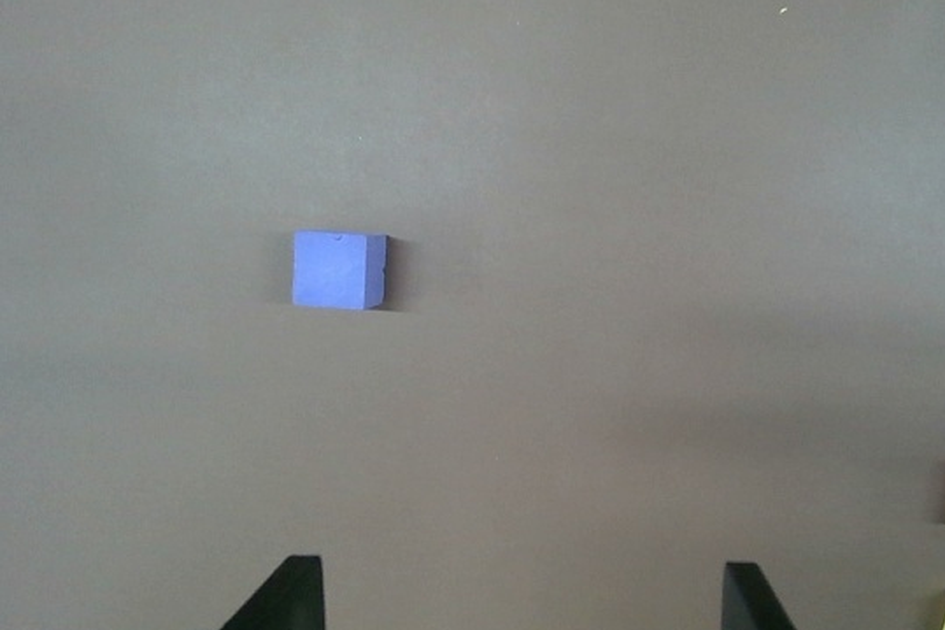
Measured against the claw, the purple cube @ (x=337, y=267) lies left.
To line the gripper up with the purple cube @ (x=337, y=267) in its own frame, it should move 17 centimeters to the left and 9 centimeters up.
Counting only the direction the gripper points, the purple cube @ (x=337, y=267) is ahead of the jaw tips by 38 centimeters.
